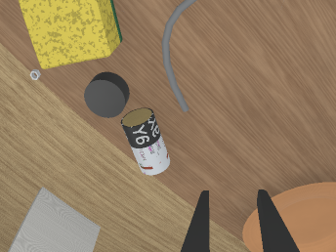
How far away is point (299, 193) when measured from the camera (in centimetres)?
32.4

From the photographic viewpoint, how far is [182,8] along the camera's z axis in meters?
0.23

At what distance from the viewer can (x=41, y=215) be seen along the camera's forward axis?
1.52 m

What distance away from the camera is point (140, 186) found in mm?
1498

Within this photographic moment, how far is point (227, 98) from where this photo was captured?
0.28 m

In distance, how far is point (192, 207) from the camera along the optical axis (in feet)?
5.05

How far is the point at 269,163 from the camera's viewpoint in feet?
1.05
